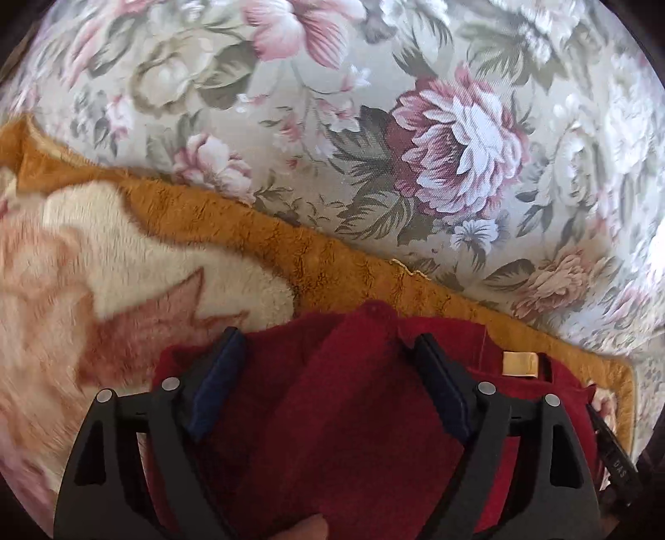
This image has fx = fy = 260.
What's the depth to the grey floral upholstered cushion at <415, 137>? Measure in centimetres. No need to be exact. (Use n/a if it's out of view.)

About 11 cm.

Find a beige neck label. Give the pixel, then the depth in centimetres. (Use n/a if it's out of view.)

<519, 364>, 14 cm

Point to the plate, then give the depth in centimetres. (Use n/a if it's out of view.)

n/a

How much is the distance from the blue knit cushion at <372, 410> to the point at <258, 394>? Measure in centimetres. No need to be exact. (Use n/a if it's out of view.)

n/a

